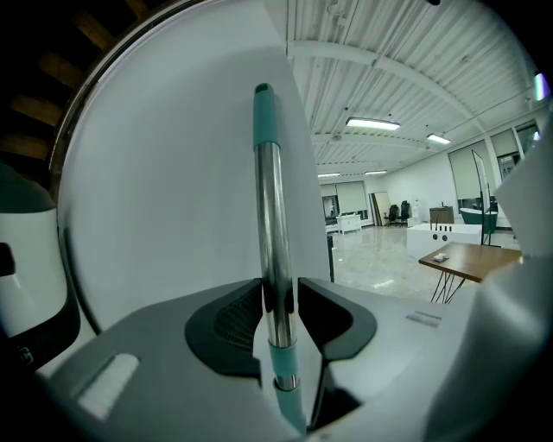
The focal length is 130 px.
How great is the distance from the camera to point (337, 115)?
6.341ft

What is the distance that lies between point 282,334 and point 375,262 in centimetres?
305.3

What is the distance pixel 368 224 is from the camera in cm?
483.4

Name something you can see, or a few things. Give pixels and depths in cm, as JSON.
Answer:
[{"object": "pole", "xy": [270, 189], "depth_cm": 9.7}]

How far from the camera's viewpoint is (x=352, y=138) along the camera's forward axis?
8.449 ft

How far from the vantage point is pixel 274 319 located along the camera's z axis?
9.0 cm

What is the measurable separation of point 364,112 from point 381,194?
3.867m

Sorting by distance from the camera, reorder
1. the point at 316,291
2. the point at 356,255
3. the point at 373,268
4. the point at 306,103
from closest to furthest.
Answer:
the point at 316,291 < the point at 306,103 < the point at 373,268 < the point at 356,255

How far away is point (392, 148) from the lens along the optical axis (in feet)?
10.103

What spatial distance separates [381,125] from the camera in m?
1.653

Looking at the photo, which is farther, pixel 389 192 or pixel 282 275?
pixel 389 192

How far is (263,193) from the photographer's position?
0.098m

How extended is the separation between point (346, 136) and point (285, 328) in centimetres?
354.6

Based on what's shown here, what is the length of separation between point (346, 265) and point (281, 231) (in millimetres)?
2939

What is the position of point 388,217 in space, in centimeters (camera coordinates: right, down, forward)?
(457.9, 5.8, 449.1)

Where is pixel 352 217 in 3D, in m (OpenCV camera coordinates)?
(3.089, 0.057, 4.989)

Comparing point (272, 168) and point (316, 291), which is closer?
point (316, 291)

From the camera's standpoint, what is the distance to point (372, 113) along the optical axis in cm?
176.1
